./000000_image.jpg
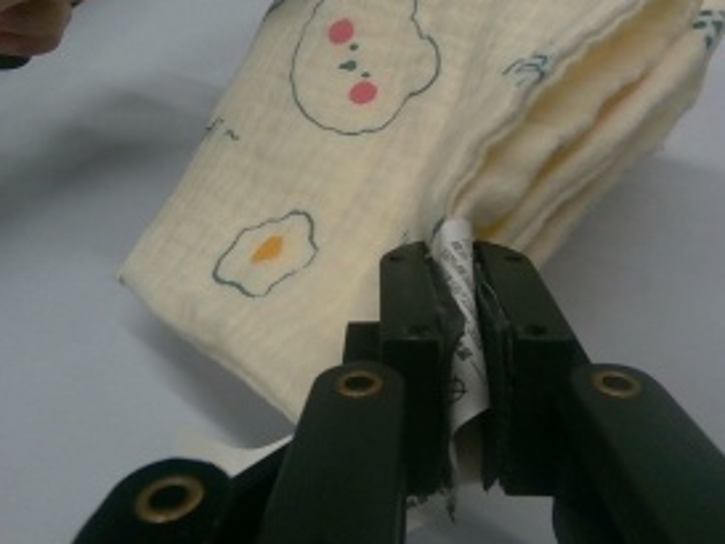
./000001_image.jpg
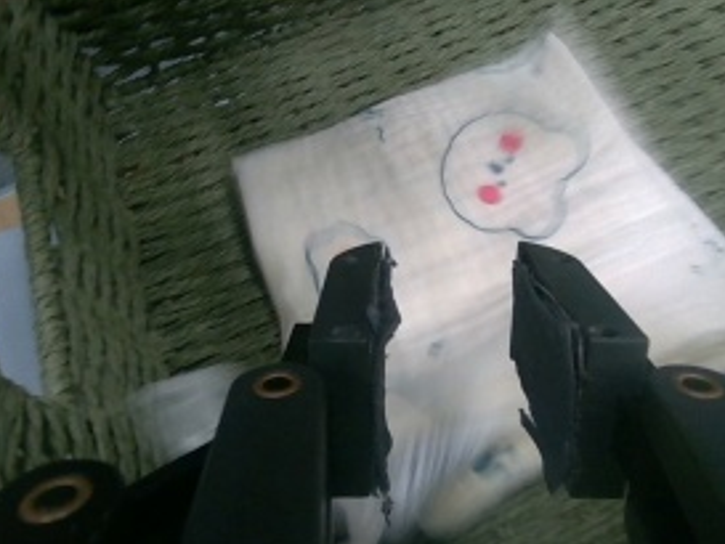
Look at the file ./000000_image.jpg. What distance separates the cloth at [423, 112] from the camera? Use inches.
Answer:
approximately 5.7 in
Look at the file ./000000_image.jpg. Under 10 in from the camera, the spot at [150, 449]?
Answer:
yes
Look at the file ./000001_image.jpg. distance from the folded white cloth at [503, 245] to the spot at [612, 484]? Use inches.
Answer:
approximately 5.0 in
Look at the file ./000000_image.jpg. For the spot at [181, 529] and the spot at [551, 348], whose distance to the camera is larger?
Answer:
the spot at [551, 348]
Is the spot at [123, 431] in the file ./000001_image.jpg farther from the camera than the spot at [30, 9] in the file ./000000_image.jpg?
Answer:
no
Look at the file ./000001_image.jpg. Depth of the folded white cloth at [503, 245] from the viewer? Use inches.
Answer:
approximately 7.6 in
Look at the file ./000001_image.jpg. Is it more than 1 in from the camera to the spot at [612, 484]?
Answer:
yes
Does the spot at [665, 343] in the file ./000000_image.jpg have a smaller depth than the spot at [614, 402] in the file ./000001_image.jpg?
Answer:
no
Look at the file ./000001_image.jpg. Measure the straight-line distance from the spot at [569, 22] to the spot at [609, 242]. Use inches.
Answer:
approximately 5.1 in
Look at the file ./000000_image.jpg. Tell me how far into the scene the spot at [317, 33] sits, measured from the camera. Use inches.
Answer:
approximately 6.8 in
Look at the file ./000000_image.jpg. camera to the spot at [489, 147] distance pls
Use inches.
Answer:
approximately 4.2 in
